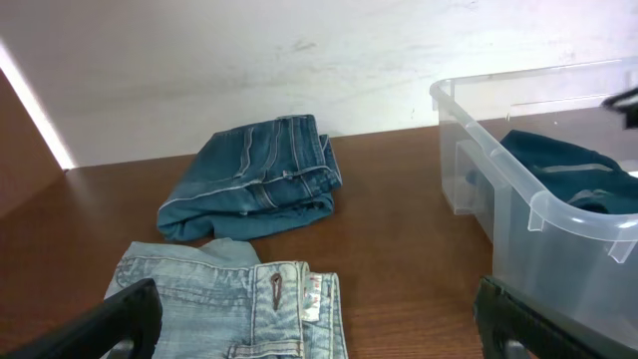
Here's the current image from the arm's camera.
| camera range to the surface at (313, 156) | 42.1 cm |
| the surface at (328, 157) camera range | 43.0 cm |
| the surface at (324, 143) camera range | 46.9 cm |
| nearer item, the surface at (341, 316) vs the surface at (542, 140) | the surface at (341, 316) |
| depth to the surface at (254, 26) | 53.2 cm |
